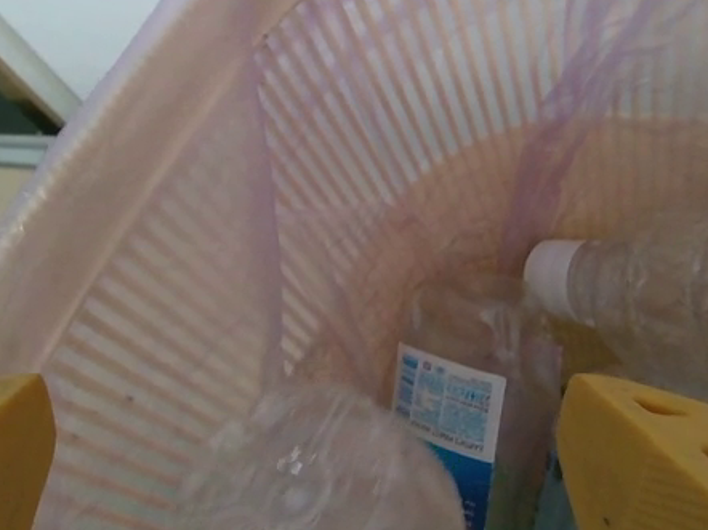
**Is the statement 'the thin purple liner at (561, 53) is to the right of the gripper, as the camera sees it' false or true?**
true

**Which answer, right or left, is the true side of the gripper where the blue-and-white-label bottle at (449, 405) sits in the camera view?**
right

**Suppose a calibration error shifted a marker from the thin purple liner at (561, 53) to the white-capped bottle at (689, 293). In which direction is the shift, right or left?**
right

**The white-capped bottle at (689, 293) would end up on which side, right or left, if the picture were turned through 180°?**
left

